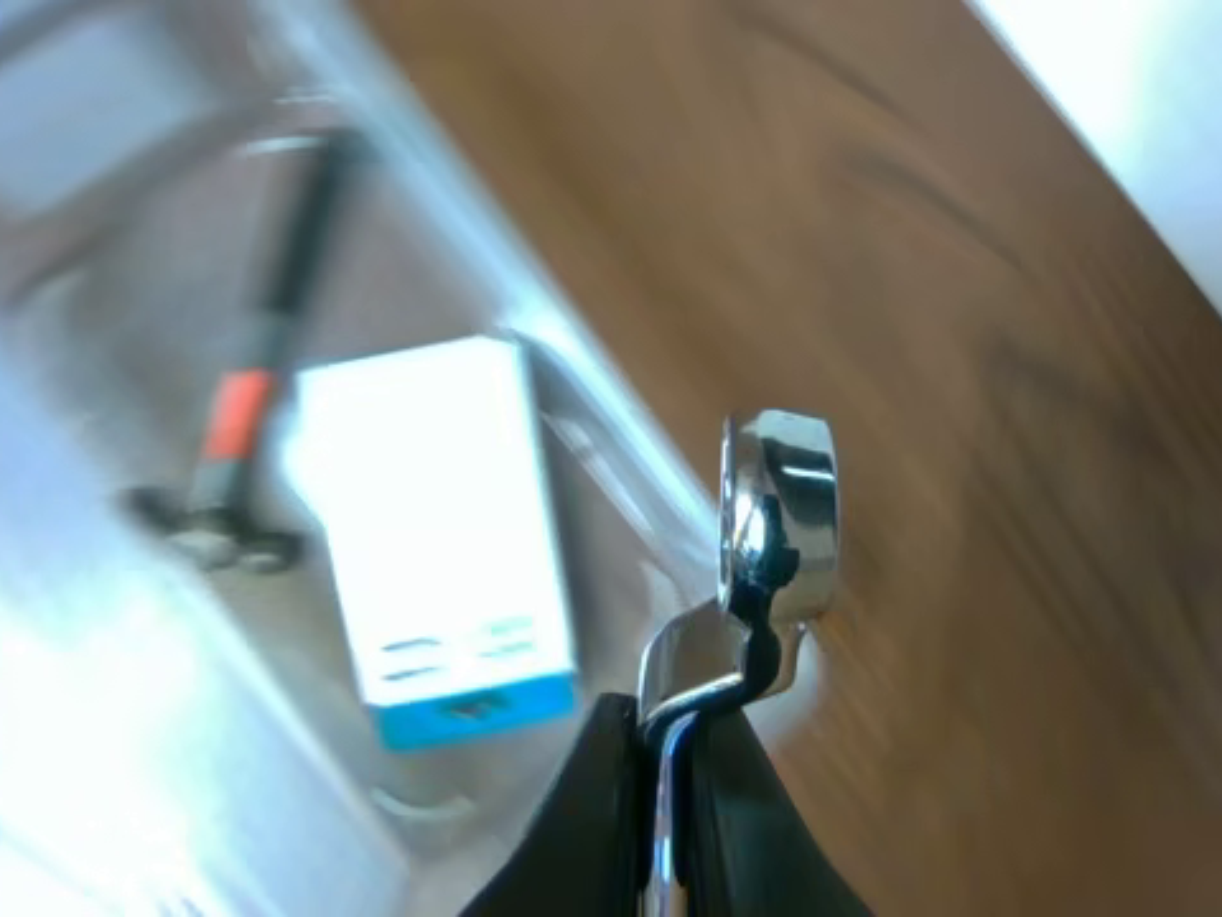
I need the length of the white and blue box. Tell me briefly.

15.3 centimeters or so.

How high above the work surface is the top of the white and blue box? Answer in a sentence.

Its top is 3.1 centimeters up.

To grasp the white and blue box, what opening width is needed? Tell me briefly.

About 8.5 centimeters, judging by the image.

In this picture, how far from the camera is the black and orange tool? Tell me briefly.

33.9 centimeters, roughly.

